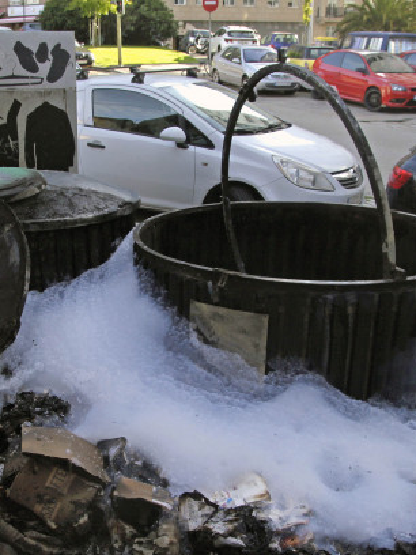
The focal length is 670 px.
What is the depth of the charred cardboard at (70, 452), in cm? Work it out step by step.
Edge pixels: (21, 433), (104, 464)
Actual size ≈ 39.7 cm
Apparent size = √((104 − 21)² + (464 − 433)²) = 89 px
Depth = focal length × actual size / apparent size = 670 × 39.7 / 89 = 298.9 cm
